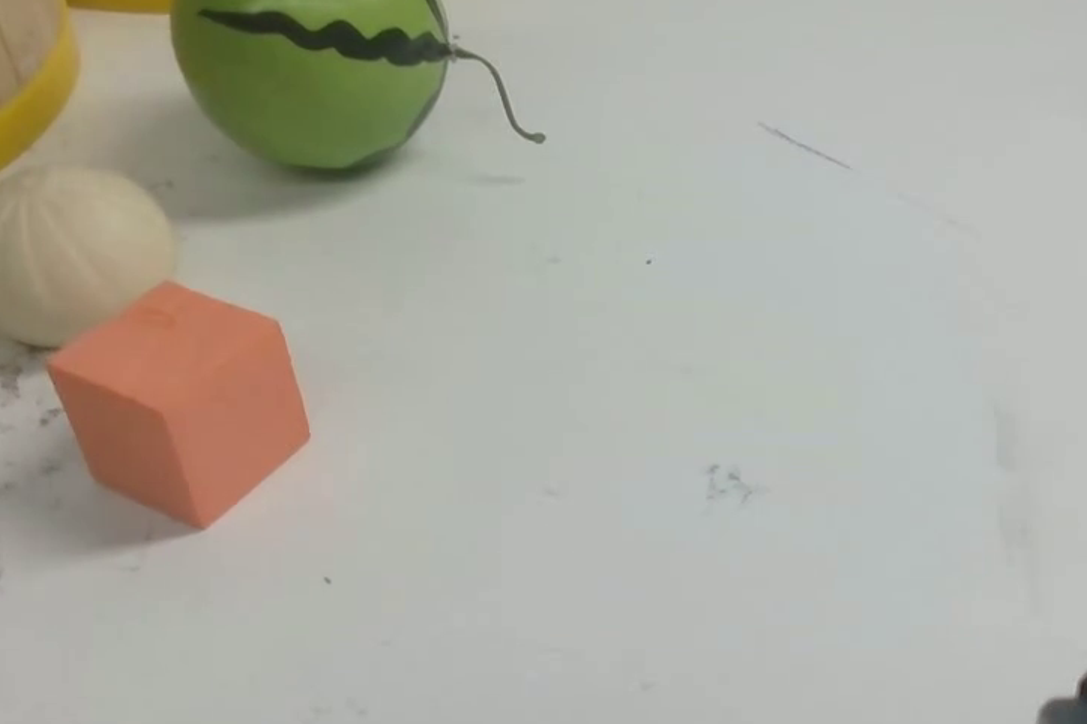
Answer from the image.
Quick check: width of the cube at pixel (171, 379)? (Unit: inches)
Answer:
2.1 in
